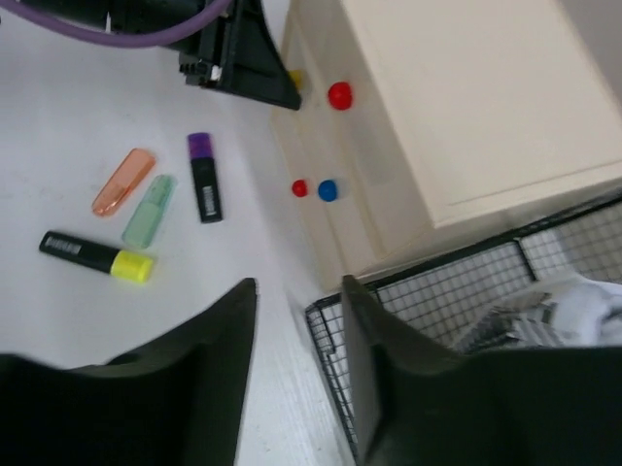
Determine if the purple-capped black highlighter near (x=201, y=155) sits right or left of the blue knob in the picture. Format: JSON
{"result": "left"}
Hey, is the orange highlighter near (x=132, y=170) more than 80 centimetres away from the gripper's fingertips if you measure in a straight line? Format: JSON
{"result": false}
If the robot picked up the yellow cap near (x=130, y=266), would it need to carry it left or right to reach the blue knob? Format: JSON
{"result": "right"}
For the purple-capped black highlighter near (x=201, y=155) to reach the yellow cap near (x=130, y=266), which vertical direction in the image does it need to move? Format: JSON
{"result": "down"}
